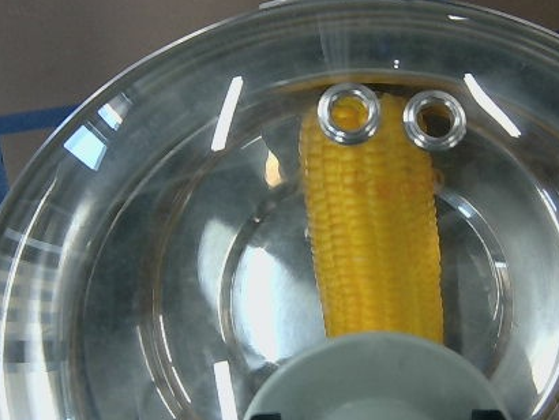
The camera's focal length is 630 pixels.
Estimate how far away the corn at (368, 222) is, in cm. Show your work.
Actual size ≈ 4.8 cm
Opposite edges: (309, 228), (435, 216)
Size in the image = sqrt((435 - 309)^2 + (228 - 216)^2) = 127 px
Depth = focal length * actual size / size in the image = 630 * 4.8 / 127 = 23.8 cm
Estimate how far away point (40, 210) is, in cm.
19.1
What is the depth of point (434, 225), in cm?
24.3
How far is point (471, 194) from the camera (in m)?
0.273
